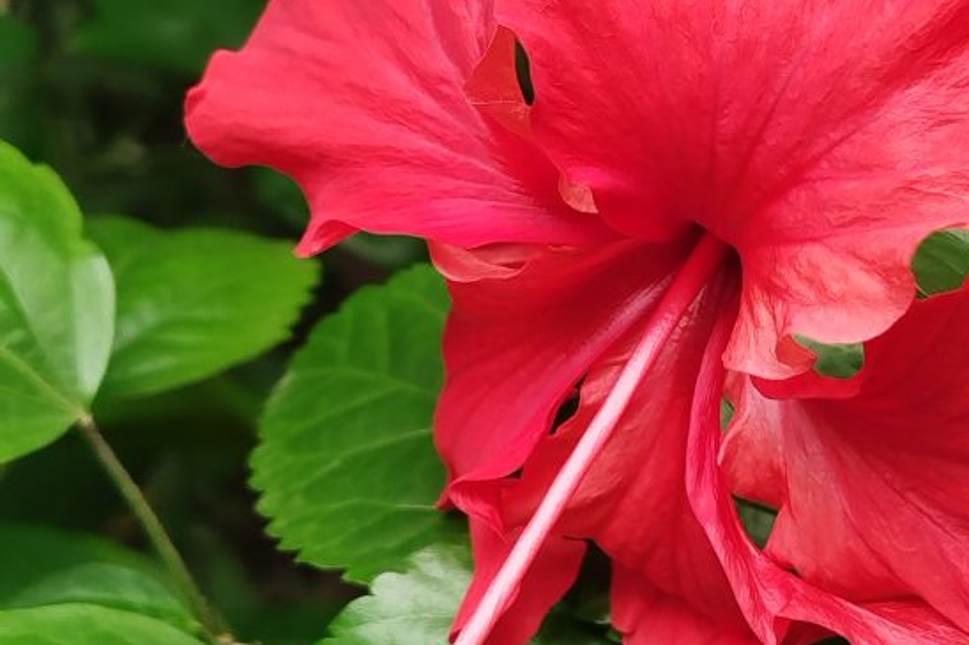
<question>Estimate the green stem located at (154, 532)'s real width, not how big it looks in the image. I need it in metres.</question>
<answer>around 0.002 metres</answer>
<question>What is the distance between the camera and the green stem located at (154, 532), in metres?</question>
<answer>around 0.302 metres</answer>
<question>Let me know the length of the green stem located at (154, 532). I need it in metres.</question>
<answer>around 0.031 metres</answer>
